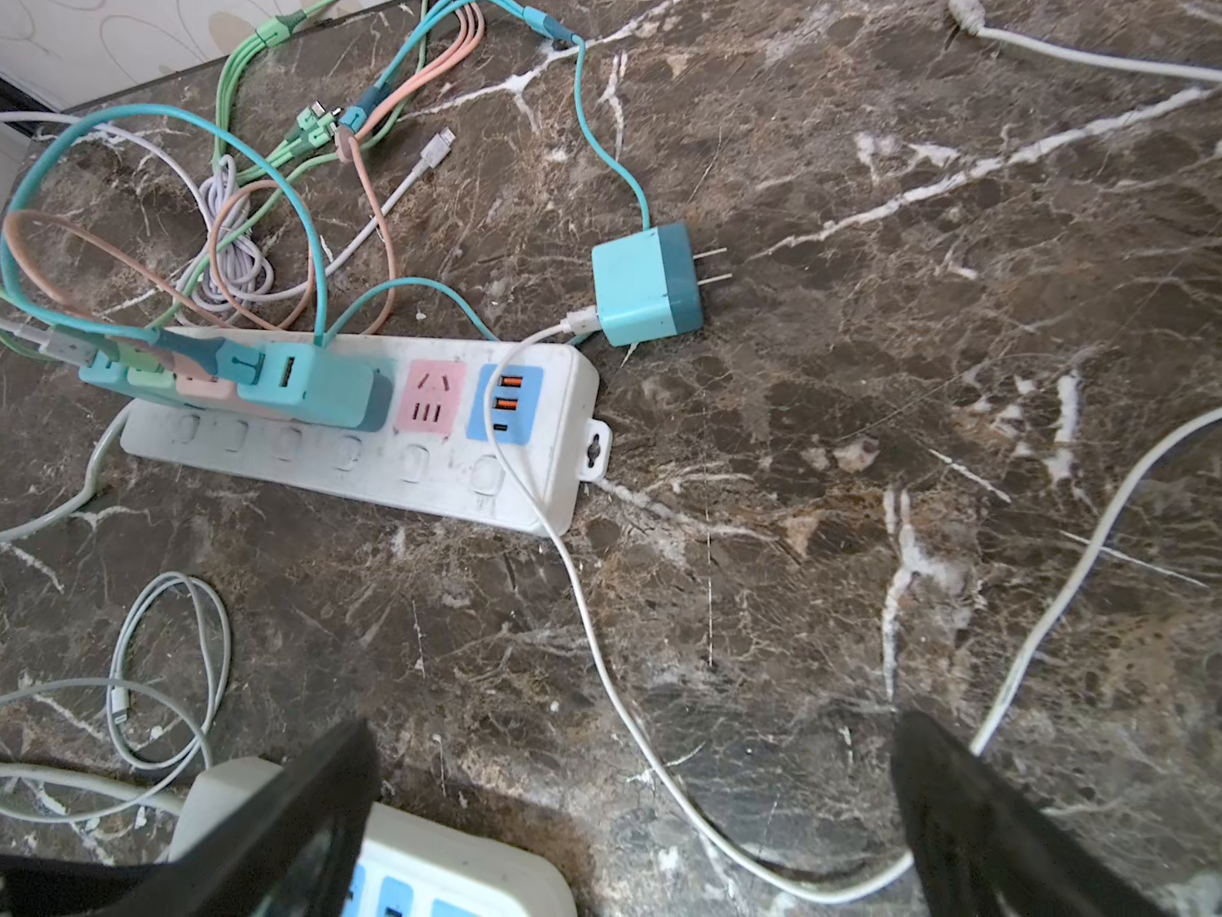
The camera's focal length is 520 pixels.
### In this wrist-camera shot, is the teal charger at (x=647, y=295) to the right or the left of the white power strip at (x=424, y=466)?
right

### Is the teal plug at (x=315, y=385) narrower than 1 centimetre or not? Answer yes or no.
no

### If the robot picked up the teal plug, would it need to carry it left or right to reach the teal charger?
right

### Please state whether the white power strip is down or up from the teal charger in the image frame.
down

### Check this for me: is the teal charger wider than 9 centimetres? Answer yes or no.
no

